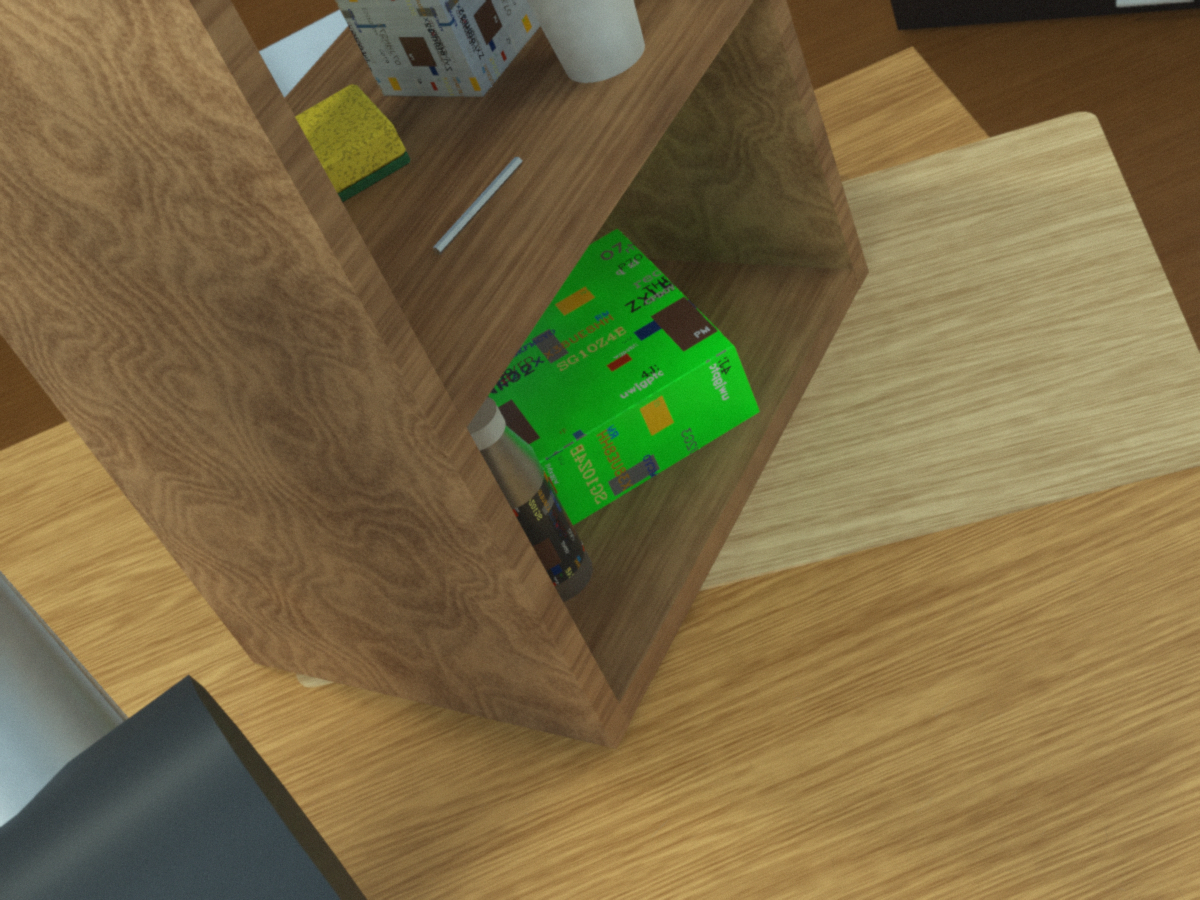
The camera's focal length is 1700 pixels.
Q1. For this image, determine the depth of point (566, 690).
A: 52cm
B: 91cm
A1. B

Q2. For this image, determine the depth of point (574, 362).
A: 28cm
B: 106cm
C: 54cm
A2. B

Q3. For this image, determine the depth of point (439, 657).
A: 95cm
B: 56cm
A3. A

Q4. For this image, determine the depth of point (796, 19).
A: 289cm
B: 194cm
A4. A

Q5. For this image, determine the depth of point (133, 172).
A: 121cm
B: 43cm
C: 201cm
D: 72cm
A5. D

Q6. For this image, determine the depth of point (51, 856).
A: 61cm
B: 39cm
A6. B

Q7. Check: point (1163, 792) nearer than 200cm to camera?
A: No
B: Yes
A7. B

Q8. How far is point (796, 19) from point (51, 856)?
A: 560cm
B: 1177cm
C: 267cm
A8. C

